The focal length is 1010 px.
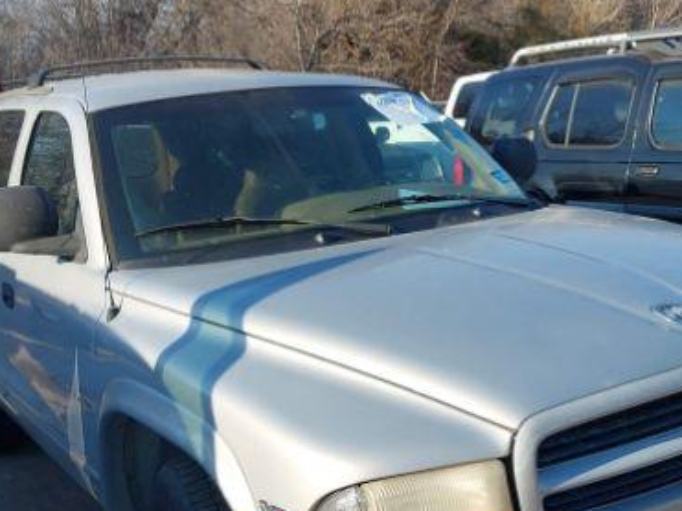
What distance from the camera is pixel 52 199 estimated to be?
3.66 meters

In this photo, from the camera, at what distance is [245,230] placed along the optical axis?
3.37m

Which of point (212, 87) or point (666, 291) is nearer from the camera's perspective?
point (666, 291)

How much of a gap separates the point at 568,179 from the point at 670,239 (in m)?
3.84

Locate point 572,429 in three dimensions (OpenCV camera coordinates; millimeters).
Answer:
(517, 387, 2214)

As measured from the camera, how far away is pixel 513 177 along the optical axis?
4.47m

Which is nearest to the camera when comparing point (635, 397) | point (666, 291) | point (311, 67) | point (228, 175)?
point (635, 397)

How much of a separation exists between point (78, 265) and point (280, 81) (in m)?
1.16

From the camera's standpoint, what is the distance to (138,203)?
11.1 feet

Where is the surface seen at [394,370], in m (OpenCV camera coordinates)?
(0.12, 0.27, 2.34)

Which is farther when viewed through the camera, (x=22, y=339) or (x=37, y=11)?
(x=37, y=11)

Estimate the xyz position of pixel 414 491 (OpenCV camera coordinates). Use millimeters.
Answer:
(158, 507, 2132)

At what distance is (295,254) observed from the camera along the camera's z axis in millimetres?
3203

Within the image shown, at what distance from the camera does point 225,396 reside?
243 cm

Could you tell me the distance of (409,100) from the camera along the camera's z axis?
4.36 metres

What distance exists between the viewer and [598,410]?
2198mm

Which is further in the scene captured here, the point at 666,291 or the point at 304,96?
the point at 304,96

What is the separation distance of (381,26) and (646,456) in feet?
67.3

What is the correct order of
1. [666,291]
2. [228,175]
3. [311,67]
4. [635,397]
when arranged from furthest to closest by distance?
[311,67] > [228,175] > [666,291] > [635,397]

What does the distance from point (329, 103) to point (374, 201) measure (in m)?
0.57

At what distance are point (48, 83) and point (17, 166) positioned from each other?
1.53ft

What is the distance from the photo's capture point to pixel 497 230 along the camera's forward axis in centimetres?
335

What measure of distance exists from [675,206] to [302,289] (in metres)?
4.11
